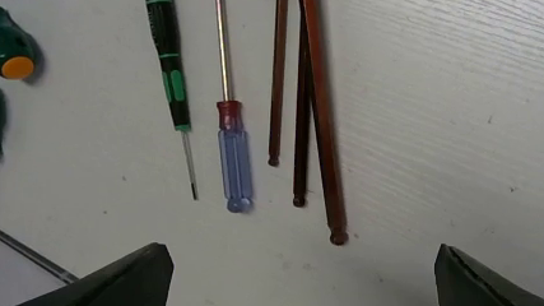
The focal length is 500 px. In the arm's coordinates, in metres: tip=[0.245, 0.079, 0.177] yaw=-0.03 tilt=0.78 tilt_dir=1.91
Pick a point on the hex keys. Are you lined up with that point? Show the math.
Hex keys: pixel (304, 78)
Where the gripper would land if lowered vertically: (405, 183)
Offset right in the picture ~ -0.064 m
Offset up in the picture ~ 0.062 m
Picture right, in the arm's axes = (cos(yaw), sin(yaw)) = (cos(-0.03), sin(-0.03)) = (1.000, -0.030)
Picture up, in the arm's axes = (-sin(yaw), cos(yaw)) = (0.030, 1.000)
Move = offset right * picture right + offset up * picture up = -0.064 * (1.000, -0.030) + 0.062 * (0.030, 1.000) = (-0.062, 0.064) m
Target = tip + move = (0.245, 0.079) + (-0.062, 0.064) = (0.183, 0.143) m
Distance to move = sqrt((-0.062)**2 + 0.064**2) = 0.089 m
Lined up (within 0.02 m)? 0.089 >= 0.02, so no
